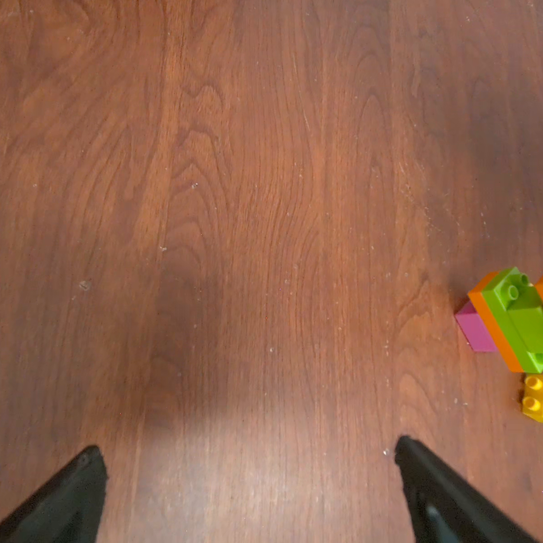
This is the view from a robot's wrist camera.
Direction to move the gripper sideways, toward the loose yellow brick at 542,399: right.
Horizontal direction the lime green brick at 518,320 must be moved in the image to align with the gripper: left.
